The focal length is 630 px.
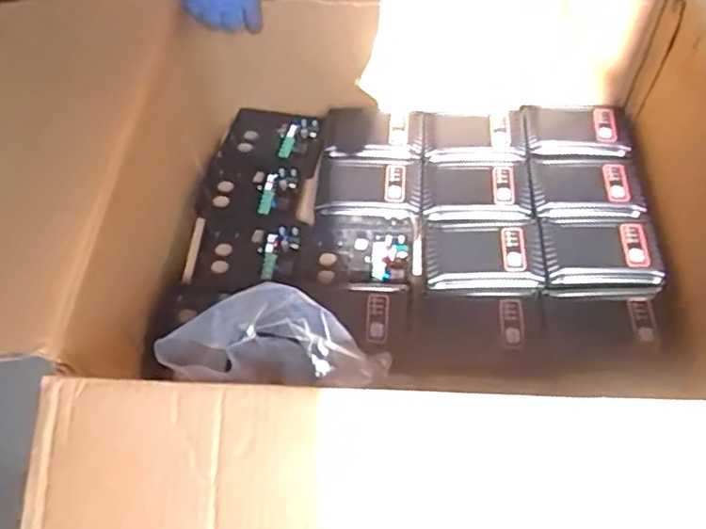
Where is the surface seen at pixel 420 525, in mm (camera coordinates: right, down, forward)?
(44, 169, 406)

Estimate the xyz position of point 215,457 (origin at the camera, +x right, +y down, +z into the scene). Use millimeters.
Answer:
(-91, 127, 411)

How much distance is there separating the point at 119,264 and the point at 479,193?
532 mm

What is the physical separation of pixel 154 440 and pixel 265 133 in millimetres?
497

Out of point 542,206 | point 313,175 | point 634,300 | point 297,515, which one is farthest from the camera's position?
point 313,175

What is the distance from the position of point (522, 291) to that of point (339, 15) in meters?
0.365

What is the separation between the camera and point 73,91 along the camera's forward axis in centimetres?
85.6

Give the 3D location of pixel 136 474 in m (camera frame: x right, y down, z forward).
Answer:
(-0.145, 0.141, 0.419)

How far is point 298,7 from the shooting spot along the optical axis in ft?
2.331

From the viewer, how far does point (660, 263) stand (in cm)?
62.7

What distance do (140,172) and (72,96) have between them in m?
0.141

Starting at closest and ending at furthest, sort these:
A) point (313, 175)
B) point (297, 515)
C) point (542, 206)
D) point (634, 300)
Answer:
point (297, 515) → point (634, 300) → point (542, 206) → point (313, 175)

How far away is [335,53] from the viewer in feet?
2.452

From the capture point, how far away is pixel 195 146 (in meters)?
0.820

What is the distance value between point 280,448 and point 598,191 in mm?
456

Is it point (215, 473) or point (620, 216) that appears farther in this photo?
point (620, 216)

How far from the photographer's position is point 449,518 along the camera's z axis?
407 millimetres

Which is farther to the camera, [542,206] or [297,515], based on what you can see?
[542,206]

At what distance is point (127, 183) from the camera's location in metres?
0.874

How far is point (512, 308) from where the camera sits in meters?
0.621

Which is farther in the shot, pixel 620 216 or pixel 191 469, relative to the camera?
pixel 620 216

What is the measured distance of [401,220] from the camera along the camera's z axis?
698mm

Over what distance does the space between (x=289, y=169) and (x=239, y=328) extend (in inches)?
13.63
